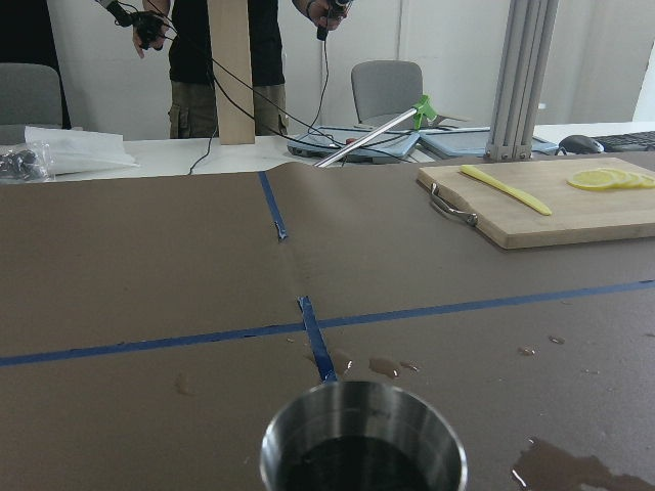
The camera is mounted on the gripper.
What's the camera depth reading for the surface at (495, 322)?
Answer:
364 millimetres
How far is the surface at (121, 283) from where the picture was taken?
Answer:
412 millimetres
What's the z-distance of the surface at (84, 417) from the camera?
Answer:
275 millimetres
